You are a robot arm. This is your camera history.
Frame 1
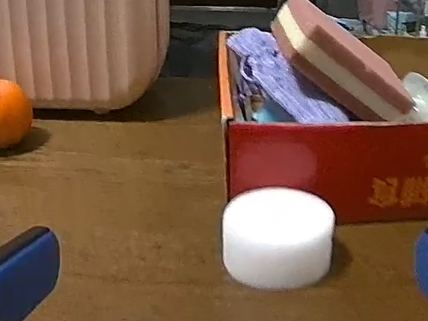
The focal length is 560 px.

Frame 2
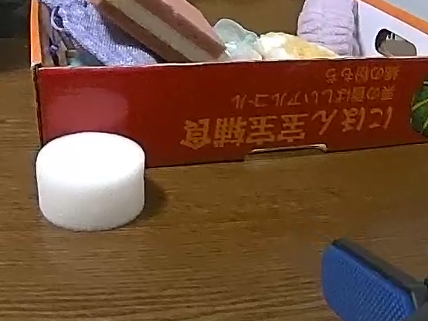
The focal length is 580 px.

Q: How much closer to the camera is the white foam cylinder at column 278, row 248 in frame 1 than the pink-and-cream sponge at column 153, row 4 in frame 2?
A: 10.0 centimetres
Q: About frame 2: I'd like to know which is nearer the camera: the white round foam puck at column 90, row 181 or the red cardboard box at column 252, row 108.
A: the white round foam puck
